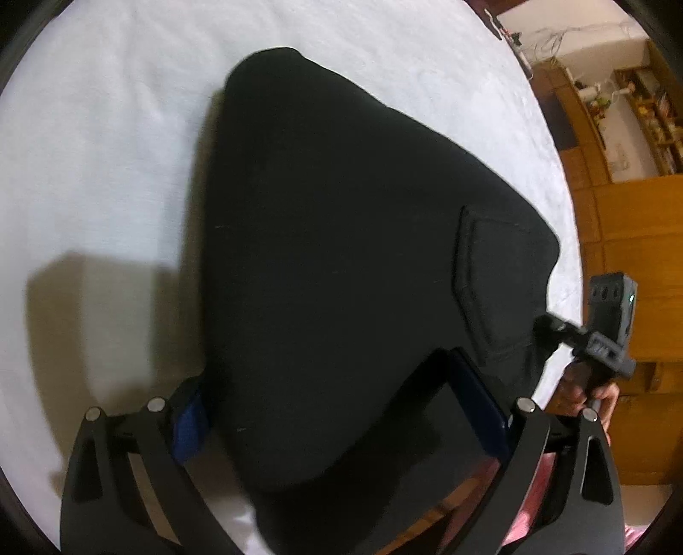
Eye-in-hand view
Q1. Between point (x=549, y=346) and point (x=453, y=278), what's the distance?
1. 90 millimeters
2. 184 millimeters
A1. 2

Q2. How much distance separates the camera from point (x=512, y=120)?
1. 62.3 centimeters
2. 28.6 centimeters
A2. 2

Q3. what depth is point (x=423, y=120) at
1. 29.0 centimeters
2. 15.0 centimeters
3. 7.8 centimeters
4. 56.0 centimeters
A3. 2

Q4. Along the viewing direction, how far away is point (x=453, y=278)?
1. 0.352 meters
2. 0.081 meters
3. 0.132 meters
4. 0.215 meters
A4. 3

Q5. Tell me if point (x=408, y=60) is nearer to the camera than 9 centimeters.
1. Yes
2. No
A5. 2

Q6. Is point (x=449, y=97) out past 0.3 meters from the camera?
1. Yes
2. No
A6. 2

